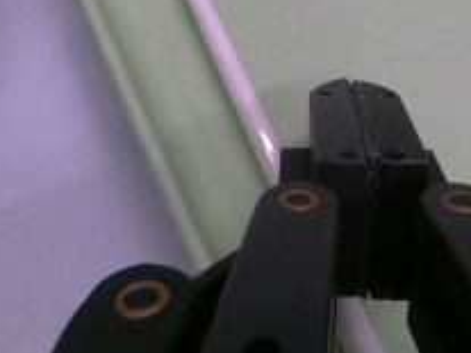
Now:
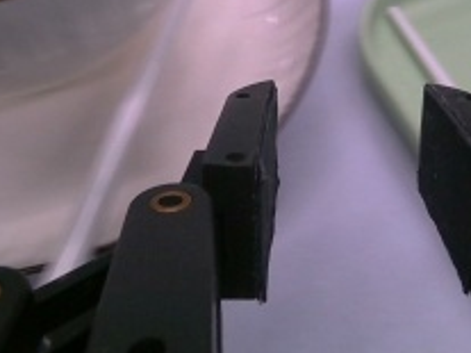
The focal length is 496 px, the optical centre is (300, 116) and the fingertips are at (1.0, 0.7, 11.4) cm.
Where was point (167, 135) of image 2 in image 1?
out of view
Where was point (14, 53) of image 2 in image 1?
out of view
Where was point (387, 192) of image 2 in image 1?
[65, 124]
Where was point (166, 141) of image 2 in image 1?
out of view
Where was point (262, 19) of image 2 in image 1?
out of view
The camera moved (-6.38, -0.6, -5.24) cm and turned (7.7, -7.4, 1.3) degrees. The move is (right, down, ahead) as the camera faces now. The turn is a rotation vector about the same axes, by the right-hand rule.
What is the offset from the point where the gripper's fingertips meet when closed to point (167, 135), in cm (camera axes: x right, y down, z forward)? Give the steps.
Match in image 1: out of view, so can't triangulate
Estimated depth ≈ 16.2 cm
Right of the camera = (x - centre x) * depth / focal length = (167 - 300) * 16.2 / 496 = -4.3 cm
Down from the camera = (y - centre y) * depth / focal length = (135 - 116) * 16.2 / 496 = 0.6 cm
From the fingertips = (right, down, depth) - fingertips = (-4.3, 0.6, 16.2) - (1.0, 0.7, 11.4) = (-5.3, -0.1, 4.8) cm
Between the fingers? no
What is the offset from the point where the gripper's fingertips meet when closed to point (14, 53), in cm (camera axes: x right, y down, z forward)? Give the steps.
Match in image 1: out of view, so can't triangulate
Estimated depth ≈ 11.9 cm
Right of the camera = (x - centre x) * depth / focal length = (14 - 300) * 11.9 / 496 = -6.9 cm
Down from the camera = (y - centre y) * depth / focal length = (53 - 116) * 11.9 / 496 = -1.5 cm
From the fingertips = (right, down, depth) - fingertips = (-6.9, -1.5, 11.9) - (1.0, 0.7, 11.4) = (-7.9, -2.2, 0.5) cm
Between the fingers? no
